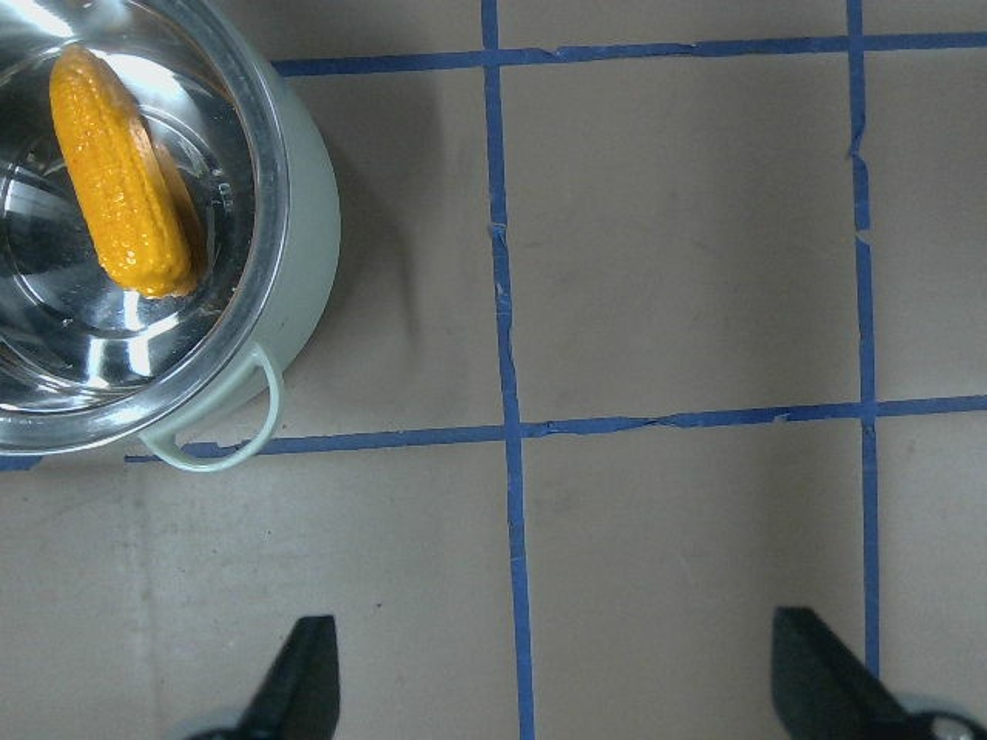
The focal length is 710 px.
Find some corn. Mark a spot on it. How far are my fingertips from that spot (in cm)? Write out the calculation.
Where the fingertips would meet: at (551, 633), depth ≈ 16.0 cm
Corn: at (124, 178), depth ≈ 36.7 cm
Ahead = object depth - fingertip depth = 36.7 - 16.0 = 20.7 cm
Right of the fingertips ≈ -20.7 cm
Down from the fingertips ≈ -15.7 cm
Total distance = √(ahead² + right² + down²) = √(20.7² + (-20.7)² + (-15.7)²) = 33.2 cm
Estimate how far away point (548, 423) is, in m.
0.46
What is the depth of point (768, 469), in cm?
47.0
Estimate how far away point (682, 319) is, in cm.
46.2
